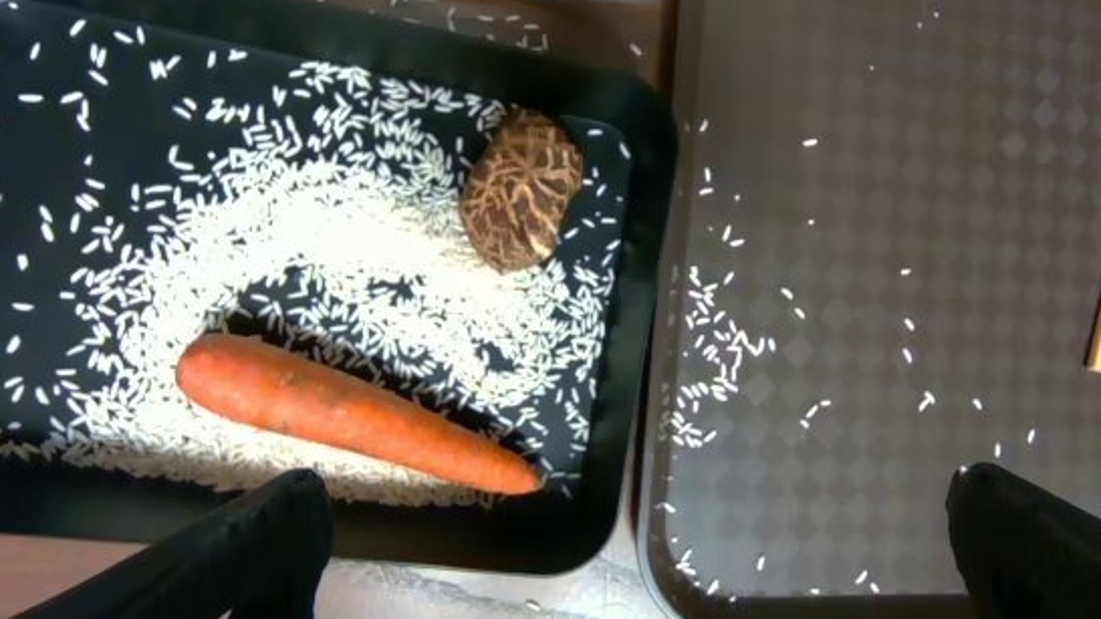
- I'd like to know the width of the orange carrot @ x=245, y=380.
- approx. 24 mm
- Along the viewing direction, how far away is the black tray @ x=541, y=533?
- approx. 264 mm
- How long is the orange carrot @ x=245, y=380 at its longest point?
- approx. 135 mm
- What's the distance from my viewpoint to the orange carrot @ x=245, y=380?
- approx. 227 mm
